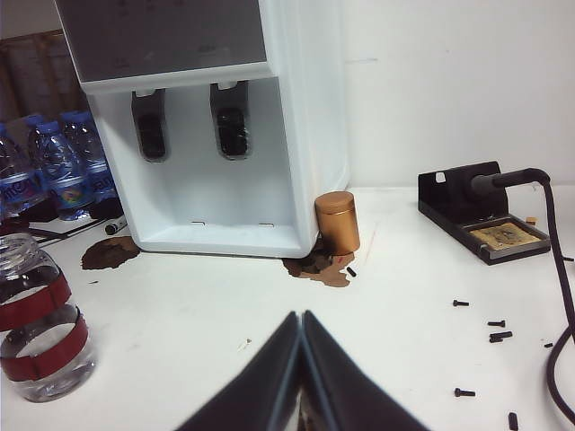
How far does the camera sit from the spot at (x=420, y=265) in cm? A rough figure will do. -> roughly 45 centimeters
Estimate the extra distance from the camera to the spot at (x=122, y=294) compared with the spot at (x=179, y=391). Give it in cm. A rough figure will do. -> roughly 14 centimeters
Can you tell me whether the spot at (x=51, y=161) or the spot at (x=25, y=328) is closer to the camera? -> the spot at (x=25, y=328)
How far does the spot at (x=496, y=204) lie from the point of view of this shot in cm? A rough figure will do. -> roughly 49 centimeters
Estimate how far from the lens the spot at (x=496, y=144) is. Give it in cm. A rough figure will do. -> roughly 59 centimeters
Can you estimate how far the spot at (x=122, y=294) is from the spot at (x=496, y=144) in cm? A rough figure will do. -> roughly 54 centimeters
